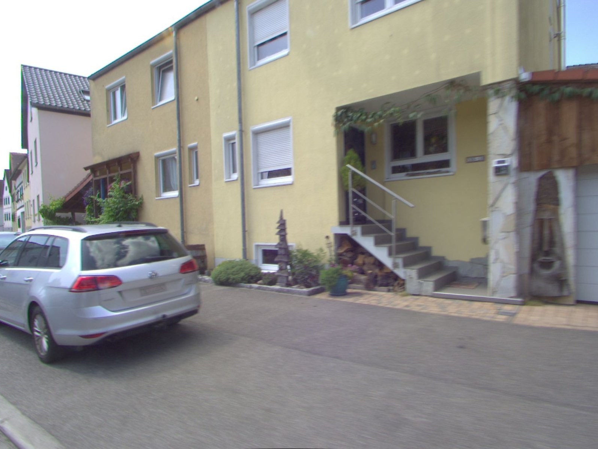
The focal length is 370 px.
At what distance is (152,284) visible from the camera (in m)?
4.02

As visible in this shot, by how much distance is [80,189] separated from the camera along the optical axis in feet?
49.0

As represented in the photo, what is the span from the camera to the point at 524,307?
5.53 metres

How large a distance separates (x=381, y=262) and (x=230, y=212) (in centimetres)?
423

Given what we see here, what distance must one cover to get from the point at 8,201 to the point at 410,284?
71950mm

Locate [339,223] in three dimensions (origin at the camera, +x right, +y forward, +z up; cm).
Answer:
(81, 740, 1)

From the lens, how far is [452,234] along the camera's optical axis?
7.46 meters

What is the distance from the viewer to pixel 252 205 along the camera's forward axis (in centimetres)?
889

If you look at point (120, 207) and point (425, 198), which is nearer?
point (425, 198)

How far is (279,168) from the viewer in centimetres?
846

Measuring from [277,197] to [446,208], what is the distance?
3613mm

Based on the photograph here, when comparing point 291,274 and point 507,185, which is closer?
point 507,185

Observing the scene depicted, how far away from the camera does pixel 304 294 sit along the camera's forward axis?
22.1 ft

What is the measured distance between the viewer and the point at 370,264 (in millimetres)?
7335

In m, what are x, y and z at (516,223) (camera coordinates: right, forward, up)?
(3.26, 5.60, 0.02)

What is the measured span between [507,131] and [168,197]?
8.97m

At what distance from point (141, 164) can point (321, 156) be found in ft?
23.3

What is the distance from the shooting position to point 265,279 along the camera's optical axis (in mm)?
7670

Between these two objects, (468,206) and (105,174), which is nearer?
(468,206)

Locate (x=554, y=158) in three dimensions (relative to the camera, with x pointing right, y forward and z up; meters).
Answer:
(3.76, 5.55, 0.94)

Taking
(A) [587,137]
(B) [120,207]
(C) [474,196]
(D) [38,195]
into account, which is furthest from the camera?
(D) [38,195]

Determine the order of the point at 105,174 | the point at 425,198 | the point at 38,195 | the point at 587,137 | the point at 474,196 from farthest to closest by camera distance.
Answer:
1. the point at 38,195
2. the point at 105,174
3. the point at 425,198
4. the point at 474,196
5. the point at 587,137

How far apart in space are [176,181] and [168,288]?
25.6ft
